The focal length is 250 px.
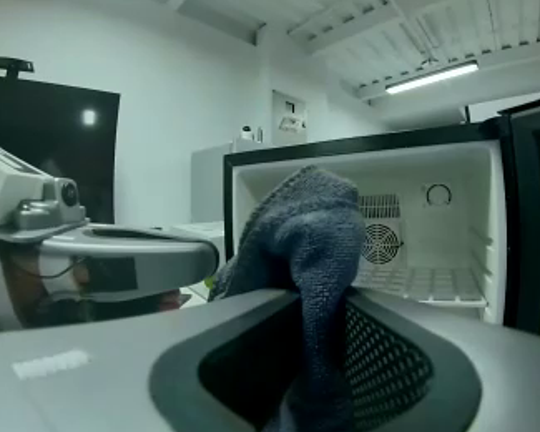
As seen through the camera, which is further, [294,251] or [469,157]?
[469,157]

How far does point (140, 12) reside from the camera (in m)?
1.54

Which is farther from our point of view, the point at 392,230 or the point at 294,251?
the point at 392,230

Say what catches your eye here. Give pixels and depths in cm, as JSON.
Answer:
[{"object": "cloth", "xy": [313, 221], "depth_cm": 10.3}]

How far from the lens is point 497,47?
182.7cm

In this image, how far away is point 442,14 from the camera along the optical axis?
1.58 meters

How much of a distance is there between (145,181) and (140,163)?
0.427ft

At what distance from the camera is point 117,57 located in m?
1.50

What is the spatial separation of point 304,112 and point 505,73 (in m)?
2.84

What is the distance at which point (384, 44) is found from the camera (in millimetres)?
2291

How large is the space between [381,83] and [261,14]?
2.27m

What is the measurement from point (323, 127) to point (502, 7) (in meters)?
2.39

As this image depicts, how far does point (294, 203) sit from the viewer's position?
111mm

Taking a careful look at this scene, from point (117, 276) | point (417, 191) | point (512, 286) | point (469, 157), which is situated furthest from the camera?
point (417, 191)

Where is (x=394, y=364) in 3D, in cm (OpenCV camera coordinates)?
(3.7, 4.9, 7.0)

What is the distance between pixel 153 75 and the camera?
1689 millimetres

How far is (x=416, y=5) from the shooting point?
57.08 inches

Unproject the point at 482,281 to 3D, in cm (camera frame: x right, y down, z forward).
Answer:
(27.0, 10.1, 25.9)
